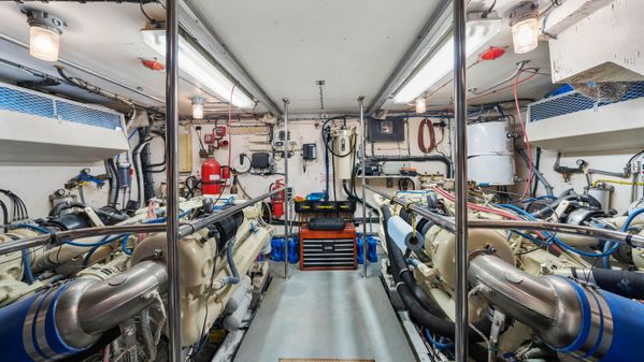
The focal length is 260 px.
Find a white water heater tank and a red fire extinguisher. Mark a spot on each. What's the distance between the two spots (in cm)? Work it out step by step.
White water heater tank: at (490, 154), depth ≈ 254.1 cm
Red fire extinguisher: at (277, 198), depth ≈ 291.3 cm
Difference across the image ≈ 219.0 cm
Depth difference = 291.3 - 254.1 = 37.2 cm
Total distance = √(difference across the image² + depth difference²) = √(219.0² + 37.2²) = 222.1 cm
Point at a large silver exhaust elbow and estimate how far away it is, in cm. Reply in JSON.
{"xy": [529, 299], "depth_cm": 80.7}
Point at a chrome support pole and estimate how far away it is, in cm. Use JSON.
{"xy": [362, 182], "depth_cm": 231.7}
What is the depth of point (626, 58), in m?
1.202
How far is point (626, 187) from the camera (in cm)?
188.7
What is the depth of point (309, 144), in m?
3.005
